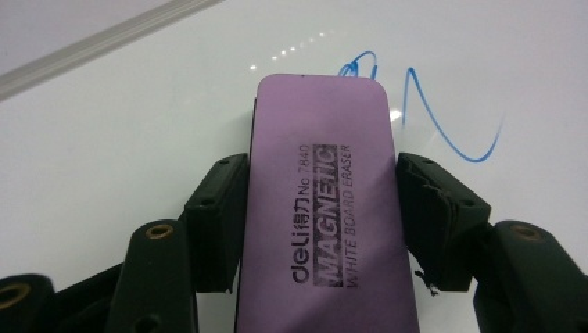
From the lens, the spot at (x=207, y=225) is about 7 cm away.
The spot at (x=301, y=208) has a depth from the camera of 8 cm.
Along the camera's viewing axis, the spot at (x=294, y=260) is 8 cm out.
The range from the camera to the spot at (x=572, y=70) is 15 cm.
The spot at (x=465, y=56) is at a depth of 16 cm.
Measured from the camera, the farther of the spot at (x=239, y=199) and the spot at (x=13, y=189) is the spot at (x=13, y=189).
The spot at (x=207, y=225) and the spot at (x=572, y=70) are 19 cm apart.
